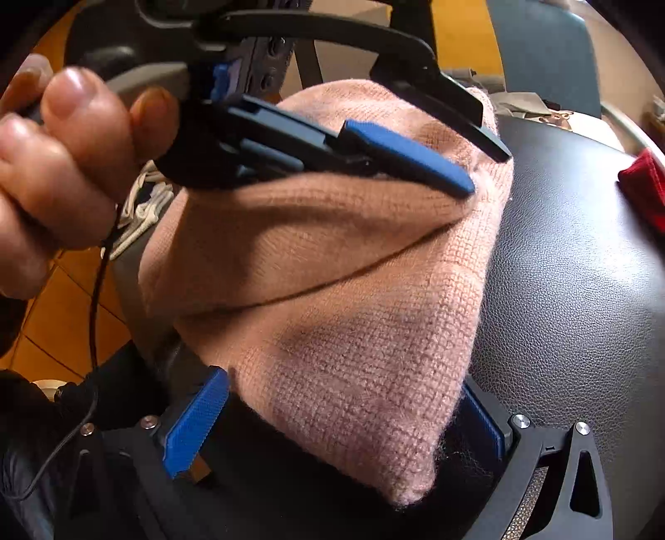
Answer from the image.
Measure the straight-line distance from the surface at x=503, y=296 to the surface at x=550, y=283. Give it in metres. Estimated: 0.037 metres.
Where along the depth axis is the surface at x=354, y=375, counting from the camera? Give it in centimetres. 9.2 centimetres from the camera.
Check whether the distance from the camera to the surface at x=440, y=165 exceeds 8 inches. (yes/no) No.
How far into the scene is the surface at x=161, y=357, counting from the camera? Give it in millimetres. Looks like 199 millimetres.
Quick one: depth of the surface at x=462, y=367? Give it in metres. I'd estimate 0.077 metres.
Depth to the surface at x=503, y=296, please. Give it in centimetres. It's roughly 12.5 centimetres from the lens.
